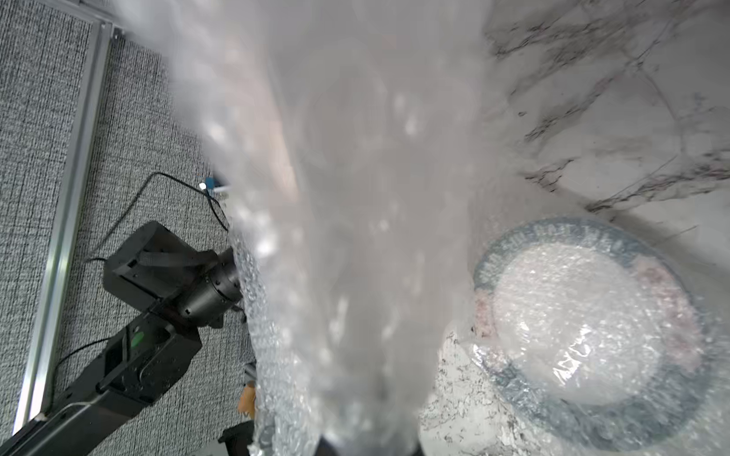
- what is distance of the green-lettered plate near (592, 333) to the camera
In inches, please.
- About 10.6 inches
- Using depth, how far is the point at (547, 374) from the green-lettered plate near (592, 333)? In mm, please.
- About 57 millimeters
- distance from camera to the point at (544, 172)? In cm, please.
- About 31.0 centimeters
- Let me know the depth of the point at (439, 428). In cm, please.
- About 37.6 centimeters
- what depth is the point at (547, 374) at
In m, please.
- About 0.293 meters
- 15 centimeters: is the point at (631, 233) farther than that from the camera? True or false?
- True
